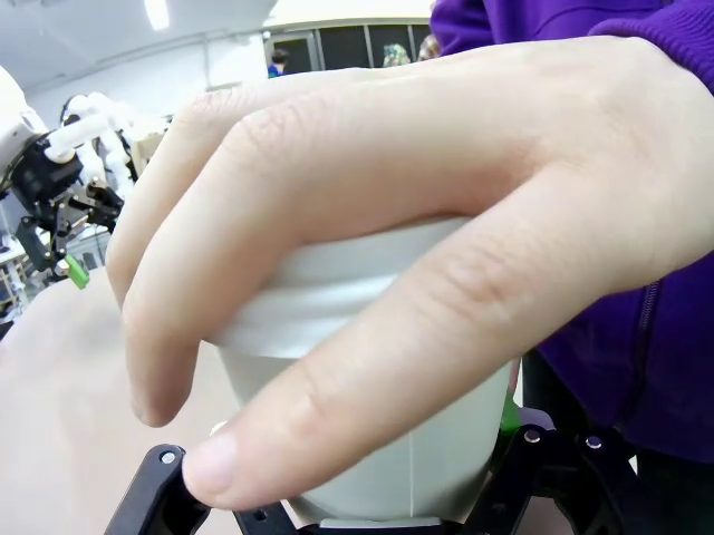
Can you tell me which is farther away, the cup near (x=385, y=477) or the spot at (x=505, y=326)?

The cup near (x=385, y=477) lies farther out.

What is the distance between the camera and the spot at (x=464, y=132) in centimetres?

I'd say 6.1cm.

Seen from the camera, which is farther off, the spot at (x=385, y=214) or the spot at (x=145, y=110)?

That's the spot at (x=145, y=110).

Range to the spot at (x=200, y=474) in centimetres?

6.2cm.

